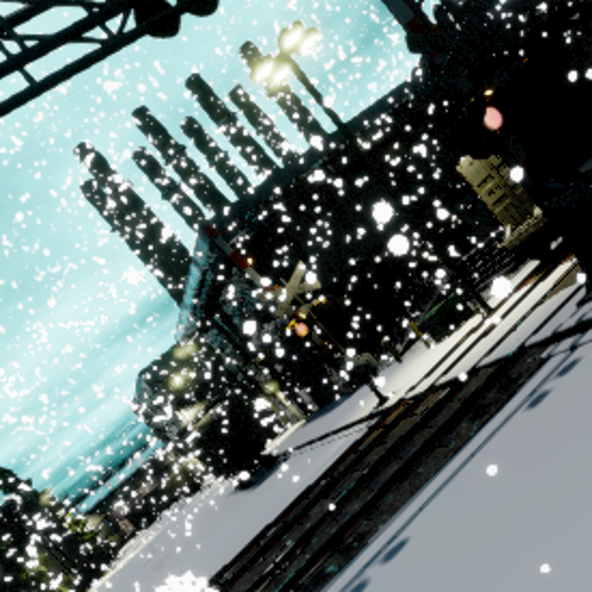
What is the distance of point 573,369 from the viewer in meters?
10.2

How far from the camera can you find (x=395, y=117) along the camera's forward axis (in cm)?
3894

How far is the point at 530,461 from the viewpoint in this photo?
8.10 m

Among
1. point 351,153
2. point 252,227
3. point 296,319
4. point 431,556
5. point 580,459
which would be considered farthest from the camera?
point 351,153

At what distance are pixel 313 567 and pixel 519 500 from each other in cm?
483

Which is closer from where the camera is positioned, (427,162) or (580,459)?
(580,459)

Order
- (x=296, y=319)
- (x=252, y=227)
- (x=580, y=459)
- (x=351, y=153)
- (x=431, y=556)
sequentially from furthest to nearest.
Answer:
(x=351, y=153) > (x=252, y=227) > (x=296, y=319) > (x=431, y=556) > (x=580, y=459)

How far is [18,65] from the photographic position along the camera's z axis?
10527 millimetres

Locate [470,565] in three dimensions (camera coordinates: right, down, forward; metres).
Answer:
(1.84, 2.85, 6.73)

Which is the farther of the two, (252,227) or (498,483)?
(252,227)

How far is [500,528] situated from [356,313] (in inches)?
1171

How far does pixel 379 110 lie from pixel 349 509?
1174 inches

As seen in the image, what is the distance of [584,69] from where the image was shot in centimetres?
2123

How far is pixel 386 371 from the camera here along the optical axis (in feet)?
103

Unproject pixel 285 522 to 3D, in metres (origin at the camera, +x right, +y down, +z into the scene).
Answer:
(-0.26, 5.78, 17.08)

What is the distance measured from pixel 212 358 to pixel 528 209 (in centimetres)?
3254

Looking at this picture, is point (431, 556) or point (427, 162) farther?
point (427, 162)

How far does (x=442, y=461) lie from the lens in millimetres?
11207

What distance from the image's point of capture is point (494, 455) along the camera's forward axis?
944 cm

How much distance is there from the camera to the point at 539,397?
1031 cm

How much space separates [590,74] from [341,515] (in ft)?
30.3

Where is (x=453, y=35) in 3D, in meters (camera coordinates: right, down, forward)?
(2.39, -3.67, 10.81)

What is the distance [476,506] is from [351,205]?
102ft
